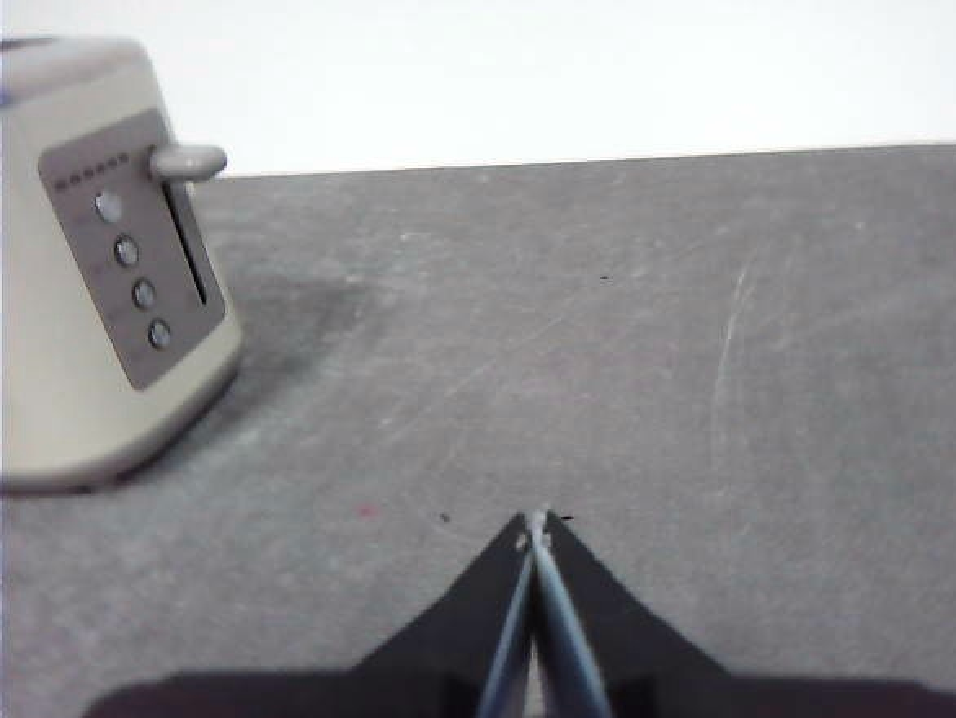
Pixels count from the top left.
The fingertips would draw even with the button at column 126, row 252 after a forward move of 0.224 meters.
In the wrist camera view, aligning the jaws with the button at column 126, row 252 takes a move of 0.182 meters to the left and 0.010 meters up.
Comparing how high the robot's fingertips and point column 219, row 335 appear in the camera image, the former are lower.
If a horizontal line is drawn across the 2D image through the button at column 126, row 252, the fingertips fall below it.
